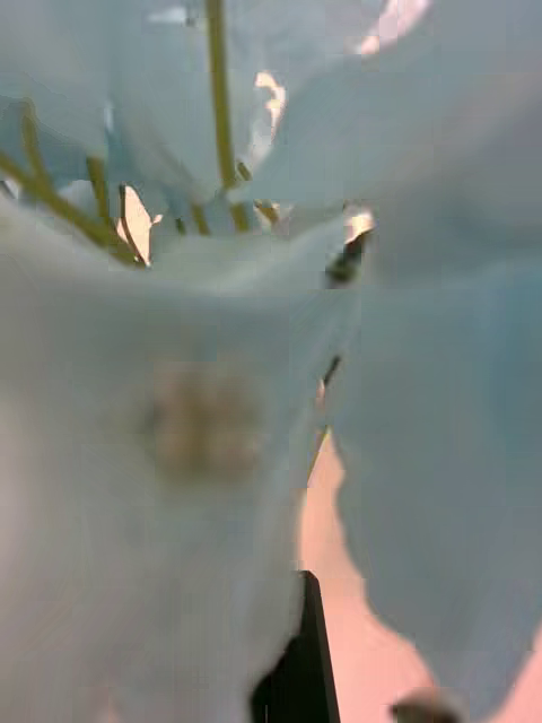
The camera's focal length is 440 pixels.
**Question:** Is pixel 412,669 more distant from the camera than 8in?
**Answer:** yes

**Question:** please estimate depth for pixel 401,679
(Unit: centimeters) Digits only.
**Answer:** 31.7

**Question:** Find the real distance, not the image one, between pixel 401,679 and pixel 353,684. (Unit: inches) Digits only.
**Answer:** 1.4

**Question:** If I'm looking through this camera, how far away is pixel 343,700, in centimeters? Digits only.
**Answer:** 31.0

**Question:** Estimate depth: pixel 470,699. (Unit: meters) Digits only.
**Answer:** 0.325

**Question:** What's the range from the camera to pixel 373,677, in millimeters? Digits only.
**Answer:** 314

